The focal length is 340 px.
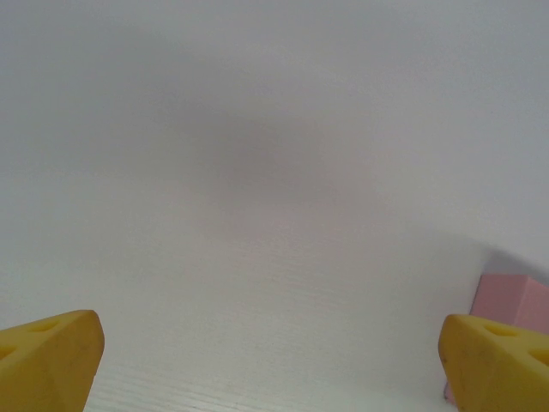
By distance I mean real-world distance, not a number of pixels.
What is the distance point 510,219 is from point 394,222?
0.110 m

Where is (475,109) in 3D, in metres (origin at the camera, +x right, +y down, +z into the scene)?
(0.182, -0.086, 0.297)

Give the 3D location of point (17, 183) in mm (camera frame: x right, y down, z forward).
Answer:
(-173, -16, 227)

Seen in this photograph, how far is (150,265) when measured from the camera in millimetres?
233

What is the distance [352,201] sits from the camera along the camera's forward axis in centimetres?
26.5

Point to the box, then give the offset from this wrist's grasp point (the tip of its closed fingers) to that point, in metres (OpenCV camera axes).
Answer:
(515, 300), offset (0.171, 0.033, 0.144)

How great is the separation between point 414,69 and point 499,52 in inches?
3.62

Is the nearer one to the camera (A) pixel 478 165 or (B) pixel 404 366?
(B) pixel 404 366

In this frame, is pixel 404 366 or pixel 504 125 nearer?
pixel 404 366

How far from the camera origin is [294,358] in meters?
0.237

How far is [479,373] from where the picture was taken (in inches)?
3.10

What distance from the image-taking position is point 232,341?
0.762 ft

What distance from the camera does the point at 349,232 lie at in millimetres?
261

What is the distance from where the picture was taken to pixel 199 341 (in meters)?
0.229

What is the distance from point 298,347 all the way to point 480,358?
0.576ft

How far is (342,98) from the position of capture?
0.909 feet

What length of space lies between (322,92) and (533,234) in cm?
22.0
